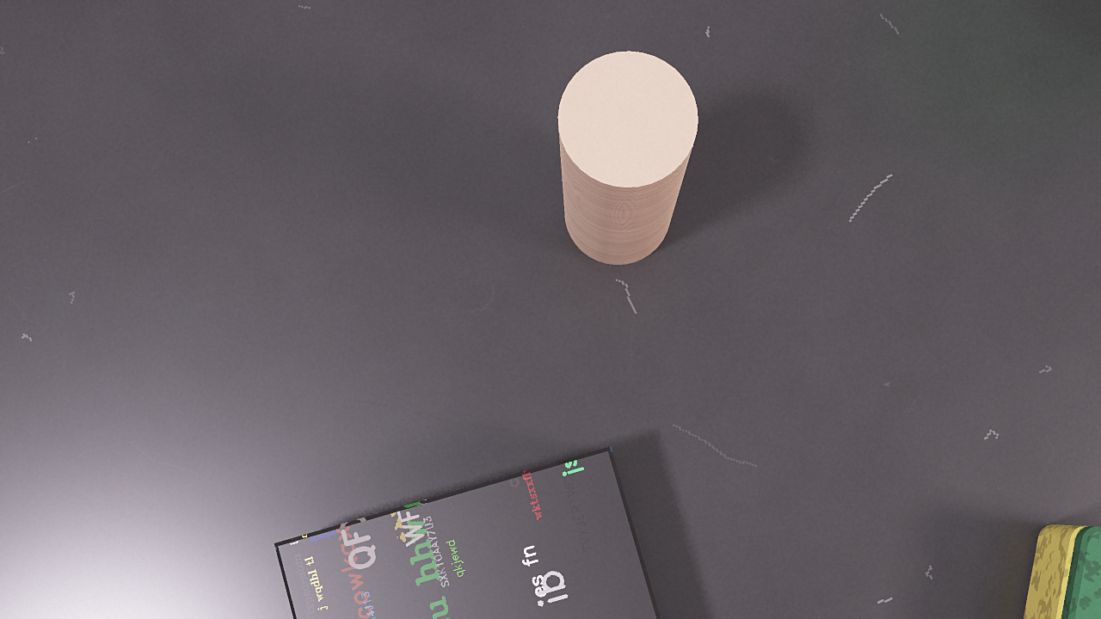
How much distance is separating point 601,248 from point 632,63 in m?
0.07

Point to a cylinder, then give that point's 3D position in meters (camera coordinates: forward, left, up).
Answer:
(624, 153), at (0.249, -0.012, 0.026)

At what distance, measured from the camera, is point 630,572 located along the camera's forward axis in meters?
0.29

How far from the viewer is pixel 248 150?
1.093ft

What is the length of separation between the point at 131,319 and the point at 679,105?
14.4 centimetres

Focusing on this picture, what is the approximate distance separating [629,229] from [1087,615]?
116 millimetres

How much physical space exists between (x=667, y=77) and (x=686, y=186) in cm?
8.1

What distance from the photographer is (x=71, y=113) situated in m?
0.34

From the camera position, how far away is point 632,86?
25.1 cm

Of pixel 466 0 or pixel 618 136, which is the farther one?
pixel 466 0

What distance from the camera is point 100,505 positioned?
32.3 centimetres

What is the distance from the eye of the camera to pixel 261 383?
32.6 centimetres

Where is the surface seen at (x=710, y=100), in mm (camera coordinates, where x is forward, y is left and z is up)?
(332, -36, 47)

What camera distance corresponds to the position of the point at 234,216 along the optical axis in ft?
1.09

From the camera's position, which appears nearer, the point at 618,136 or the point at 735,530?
the point at 618,136

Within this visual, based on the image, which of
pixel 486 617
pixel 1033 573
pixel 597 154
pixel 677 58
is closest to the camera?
pixel 597 154

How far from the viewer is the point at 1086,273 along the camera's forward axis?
12.79 inches

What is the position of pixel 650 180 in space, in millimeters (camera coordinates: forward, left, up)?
(248, -17, 22)
